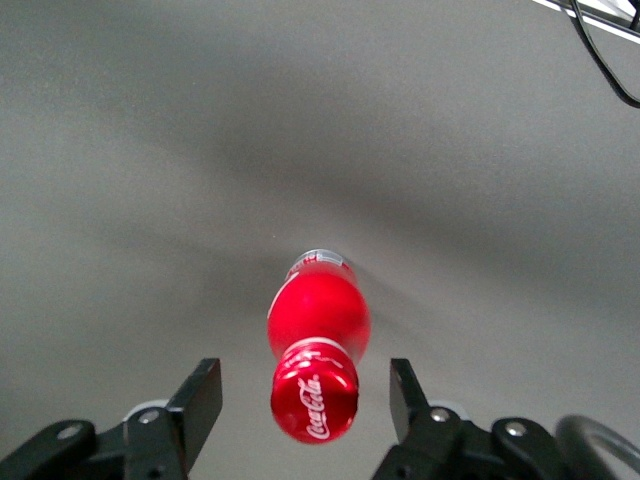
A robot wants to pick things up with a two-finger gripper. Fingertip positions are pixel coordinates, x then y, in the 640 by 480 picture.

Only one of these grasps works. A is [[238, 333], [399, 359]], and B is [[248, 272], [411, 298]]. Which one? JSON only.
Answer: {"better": "A", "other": "misses"}

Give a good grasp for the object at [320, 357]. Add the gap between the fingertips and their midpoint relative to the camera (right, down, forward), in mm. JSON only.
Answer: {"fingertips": [[246, 366], [380, 366]], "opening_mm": 52, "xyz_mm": [-4, 49, 150]}

